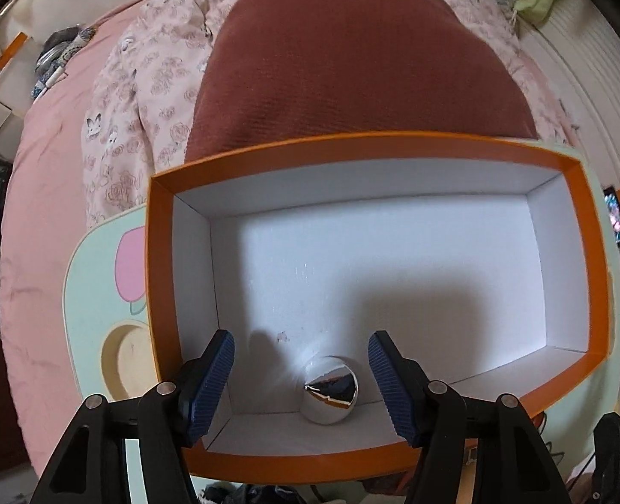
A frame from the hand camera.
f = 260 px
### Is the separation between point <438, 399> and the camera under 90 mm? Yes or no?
yes

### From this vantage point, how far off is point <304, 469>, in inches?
2.9

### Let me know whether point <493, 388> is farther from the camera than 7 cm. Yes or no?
yes

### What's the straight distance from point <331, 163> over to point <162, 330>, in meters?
0.100

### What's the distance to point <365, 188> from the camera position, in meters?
0.140

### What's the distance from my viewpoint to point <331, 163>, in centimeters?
11.0

